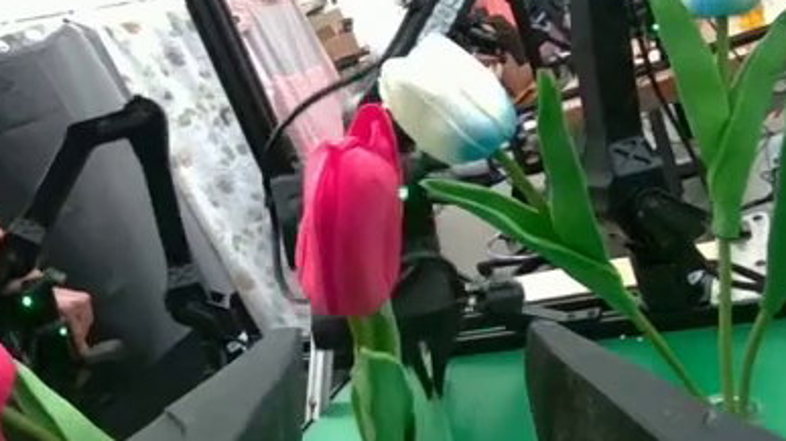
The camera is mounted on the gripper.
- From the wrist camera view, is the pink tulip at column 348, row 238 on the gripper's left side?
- Yes.
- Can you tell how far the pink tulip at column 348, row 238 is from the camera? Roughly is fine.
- I'd estimate 17 centimeters.
